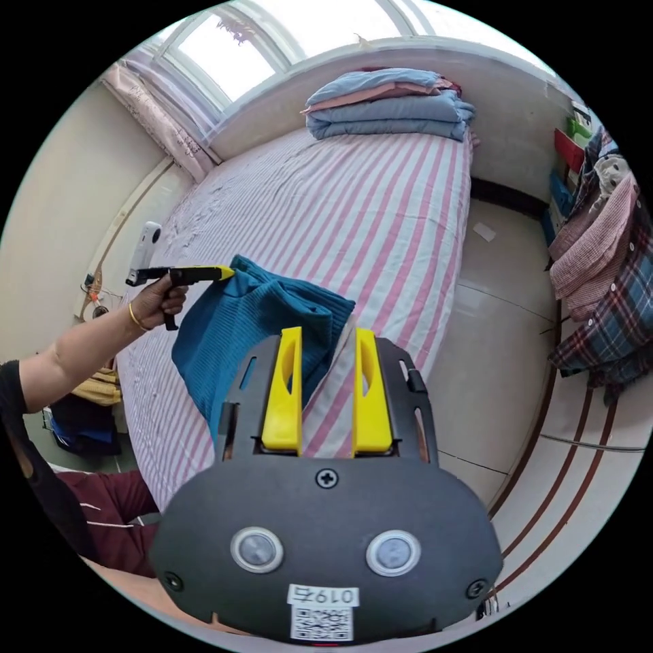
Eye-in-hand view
Q: depth from camera for point (266, 177)
[cm] Reply in plain English.
A: The camera is 62.3 centimeters from point (266, 177).
Q: What distance is point (488, 324) from the camera at (cm)? Reply in plain English.
A: Approximately 73.7 centimeters.
Q: Work out whether point (203, 396) or point (252, 228) is the more distant one. Reply in plain English.
A: Point (252, 228) is the farther one.
Q: Which of point (481, 445) and point (176, 227) is at the front, depth-wise? Reply in plain English.
A: Pretty sure it's point (481, 445).
Q: From this vantage point, how far off is point (415, 217) (cm)? Reply in plain English.
A: Roughly 29.1 centimeters.
Q: Can you measure point (266, 177) to point (415, 217) (cm)? Reply in plain English.
A: About 69.3 centimeters.
